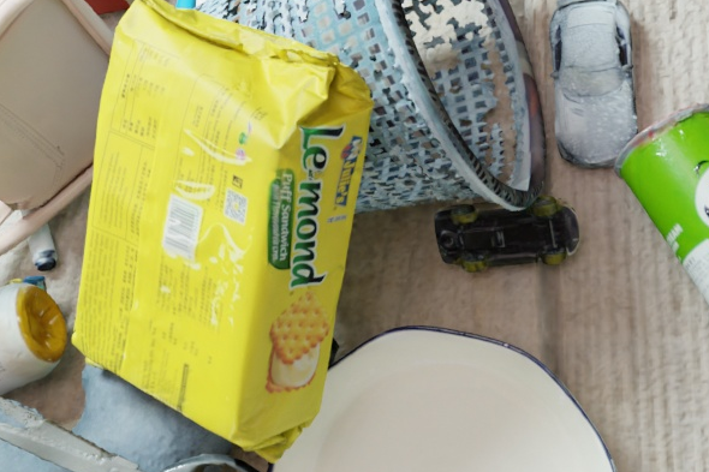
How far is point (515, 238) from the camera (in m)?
0.681
